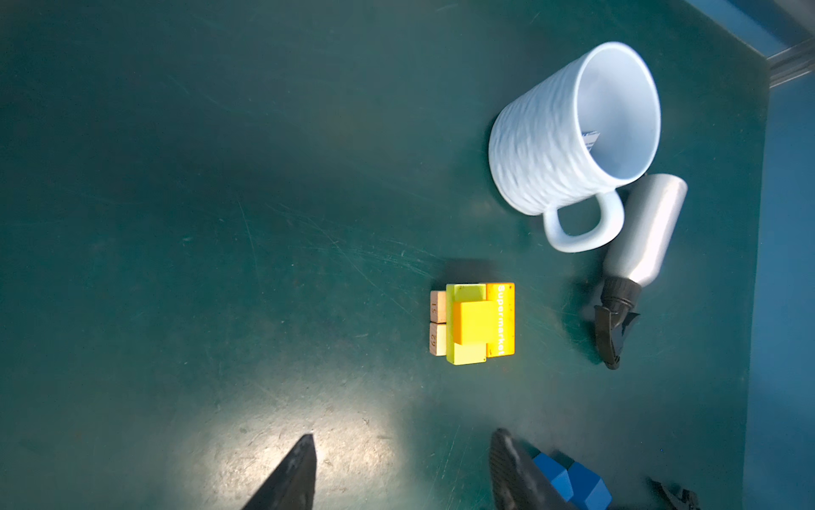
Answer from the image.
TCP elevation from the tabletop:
13.6 centimetres
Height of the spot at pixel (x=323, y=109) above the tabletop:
0.0 centimetres
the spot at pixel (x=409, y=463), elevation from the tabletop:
0.0 centimetres
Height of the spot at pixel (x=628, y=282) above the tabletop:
3.3 centimetres
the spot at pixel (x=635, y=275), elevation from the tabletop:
3.6 centimetres
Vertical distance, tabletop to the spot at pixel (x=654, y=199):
3.6 centimetres
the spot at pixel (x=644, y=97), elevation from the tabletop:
8.4 centimetres
